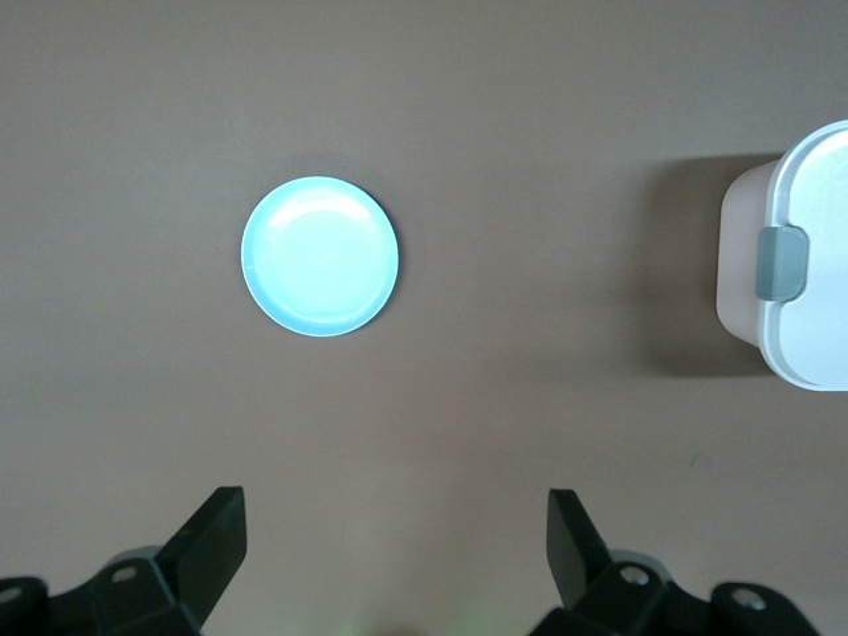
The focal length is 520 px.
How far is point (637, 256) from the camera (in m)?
0.594
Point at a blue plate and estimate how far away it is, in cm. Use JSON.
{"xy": [319, 244], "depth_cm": 60.2}
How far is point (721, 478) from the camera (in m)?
0.638
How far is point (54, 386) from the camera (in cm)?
65.4
